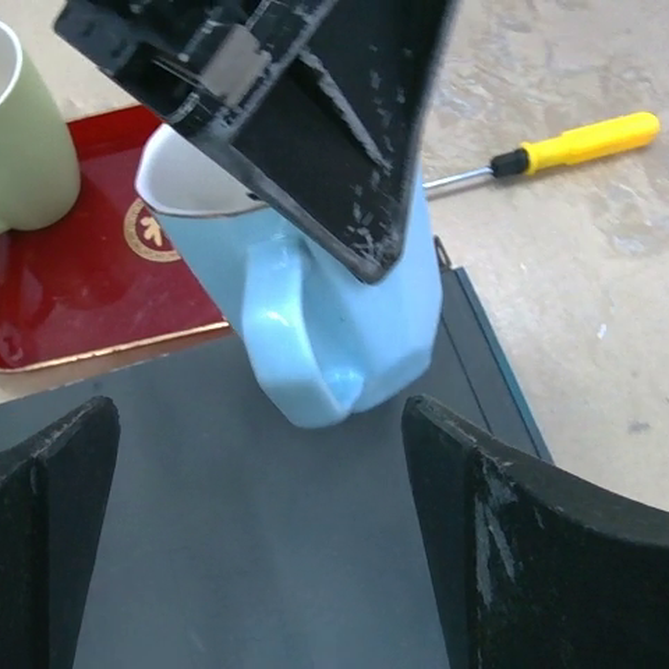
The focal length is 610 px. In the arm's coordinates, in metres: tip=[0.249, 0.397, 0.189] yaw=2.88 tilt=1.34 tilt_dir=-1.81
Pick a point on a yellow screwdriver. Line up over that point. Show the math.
Yellow screwdriver: at (626, 133)
Going straight down, the gripper lands at: (259, 406)
Offset right in the picture ≈ 0.196 m
Offset up in the picture ≈ 0.208 m
Picture right, in the arm's axes = (cos(yaw), sin(yaw)) = (cos(2.88), sin(2.88)) = (-0.966, 0.259)
Picture up, in the arm's axes = (-sin(yaw), cos(yaw)) = (-0.259, -0.966)
Move = offset right × picture right + offset up × picture up = 0.196 × (-0.966, 0.259) + 0.208 × (-0.259, -0.966) = (-0.243, -0.150) m
New position = tip + move = (0.249, 0.397) + (-0.243, -0.150) = (0.006, 0.247) m
Length of the move = √((-0.243)² + (-0.150)²) = 0.286 m
Lined up before moving (within 0.02 m)? 0.286 ≥ 0.02, so no
